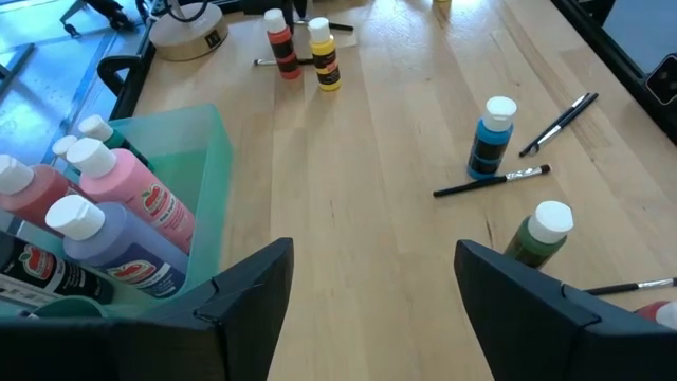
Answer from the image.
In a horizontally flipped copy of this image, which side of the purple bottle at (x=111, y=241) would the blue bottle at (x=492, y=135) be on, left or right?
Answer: left
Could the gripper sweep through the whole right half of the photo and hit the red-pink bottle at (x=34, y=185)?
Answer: no
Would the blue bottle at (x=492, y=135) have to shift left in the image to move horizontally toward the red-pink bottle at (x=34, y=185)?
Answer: yes
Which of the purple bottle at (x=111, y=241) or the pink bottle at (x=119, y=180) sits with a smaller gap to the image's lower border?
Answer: the purple bottle
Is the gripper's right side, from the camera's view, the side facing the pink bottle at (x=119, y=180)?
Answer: no
